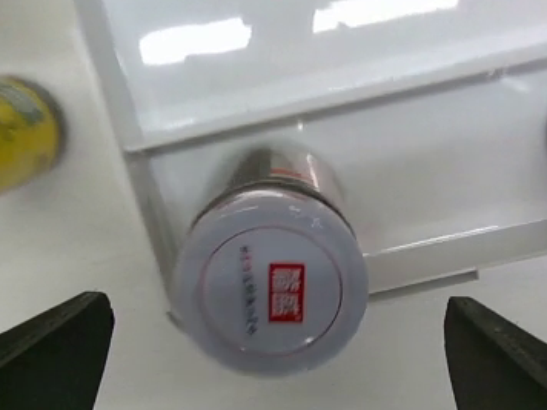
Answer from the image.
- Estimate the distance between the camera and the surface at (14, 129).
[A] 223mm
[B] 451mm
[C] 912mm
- [A] 223mm
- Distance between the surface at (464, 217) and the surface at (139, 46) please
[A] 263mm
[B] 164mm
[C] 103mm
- [B] 164mm
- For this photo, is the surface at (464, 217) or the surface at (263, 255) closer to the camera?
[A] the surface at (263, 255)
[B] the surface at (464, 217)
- [A] the surface at (263, 255)
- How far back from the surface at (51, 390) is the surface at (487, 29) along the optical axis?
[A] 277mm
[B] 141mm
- [B] 141mm
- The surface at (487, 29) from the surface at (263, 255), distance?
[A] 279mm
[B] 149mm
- [B] 149mm
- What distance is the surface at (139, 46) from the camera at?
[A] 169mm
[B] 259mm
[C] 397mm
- [B] 259mm
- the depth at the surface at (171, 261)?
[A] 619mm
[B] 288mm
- [B] 288mm
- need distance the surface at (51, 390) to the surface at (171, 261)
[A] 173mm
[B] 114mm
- [A] 173mm
